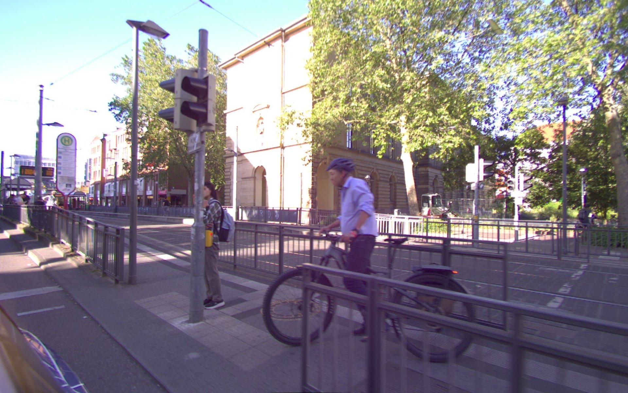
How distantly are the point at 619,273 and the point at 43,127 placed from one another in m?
20.6

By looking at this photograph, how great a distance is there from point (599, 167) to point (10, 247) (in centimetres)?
3463

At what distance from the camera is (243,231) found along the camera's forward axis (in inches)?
662

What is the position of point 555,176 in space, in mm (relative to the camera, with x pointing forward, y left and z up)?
(22652, -17081, 1283)

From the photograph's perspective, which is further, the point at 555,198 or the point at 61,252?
the point at 555,198

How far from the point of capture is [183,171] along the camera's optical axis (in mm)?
47726

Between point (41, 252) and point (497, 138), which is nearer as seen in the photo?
point (41, 252)

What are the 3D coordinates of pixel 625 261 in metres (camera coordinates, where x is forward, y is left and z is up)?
(9.60, -9.31, -1.88)

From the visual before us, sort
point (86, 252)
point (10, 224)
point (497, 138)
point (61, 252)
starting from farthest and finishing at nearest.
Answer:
point (497, 138) → point (10, 224) → point (61, 252) → point (86, 252)

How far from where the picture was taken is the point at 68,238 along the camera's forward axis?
853cm

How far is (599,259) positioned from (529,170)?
14575mm

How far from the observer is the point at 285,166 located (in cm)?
2761

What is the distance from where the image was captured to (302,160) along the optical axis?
21.2 meters

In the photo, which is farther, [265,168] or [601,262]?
[265,168]

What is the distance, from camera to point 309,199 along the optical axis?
25.5 metres

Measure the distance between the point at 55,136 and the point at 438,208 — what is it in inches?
921

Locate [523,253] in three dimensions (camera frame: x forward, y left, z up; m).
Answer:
(9.59, -6.29, -1.67)

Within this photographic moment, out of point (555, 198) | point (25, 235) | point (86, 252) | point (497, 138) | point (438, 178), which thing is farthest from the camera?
point (438, 178)

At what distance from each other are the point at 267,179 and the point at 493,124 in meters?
17.8

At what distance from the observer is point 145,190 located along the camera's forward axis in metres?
59.1

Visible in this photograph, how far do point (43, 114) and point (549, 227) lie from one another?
1989cm

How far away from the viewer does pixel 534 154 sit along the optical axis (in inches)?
959

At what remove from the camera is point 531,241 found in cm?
898
